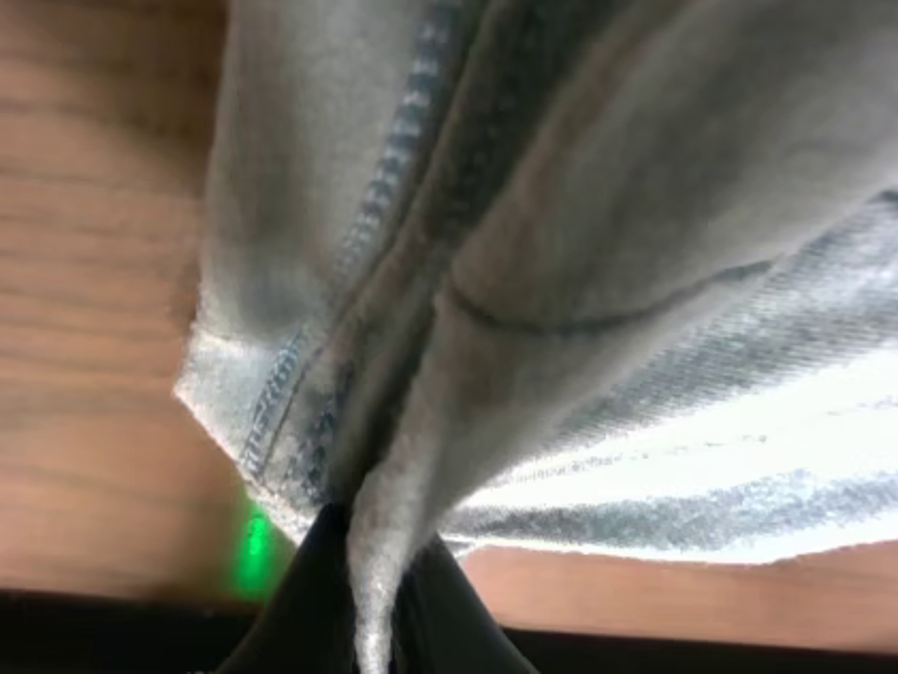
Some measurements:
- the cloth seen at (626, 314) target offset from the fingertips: right by 3cm, then up by 4cm, then back by 1cm
